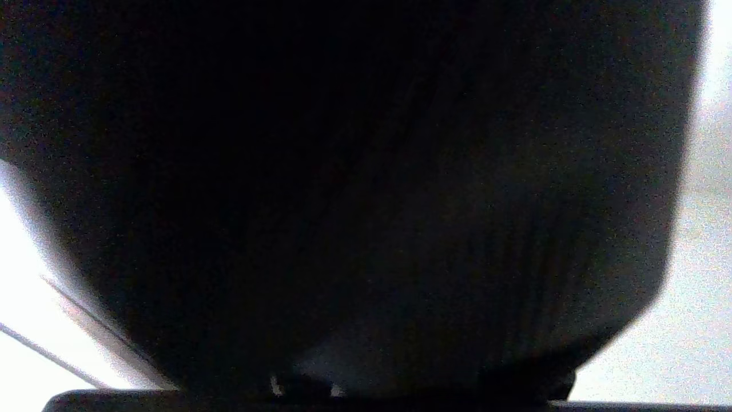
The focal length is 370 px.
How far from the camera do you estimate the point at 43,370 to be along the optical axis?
8.59 inches
